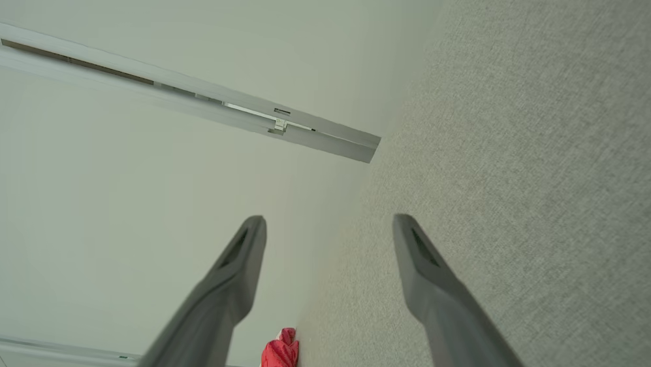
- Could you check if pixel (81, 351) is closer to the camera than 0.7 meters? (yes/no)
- No.
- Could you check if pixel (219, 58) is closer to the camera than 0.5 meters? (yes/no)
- No.
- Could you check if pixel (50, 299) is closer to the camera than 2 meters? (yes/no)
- Yes.
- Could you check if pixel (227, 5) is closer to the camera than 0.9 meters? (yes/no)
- Yes.
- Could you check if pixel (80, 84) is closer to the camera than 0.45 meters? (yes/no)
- No.
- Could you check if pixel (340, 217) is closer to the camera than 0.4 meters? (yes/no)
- No.
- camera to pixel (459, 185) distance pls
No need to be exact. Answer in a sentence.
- The range from the camera to pixel (459, 185) is 0.24 meters.
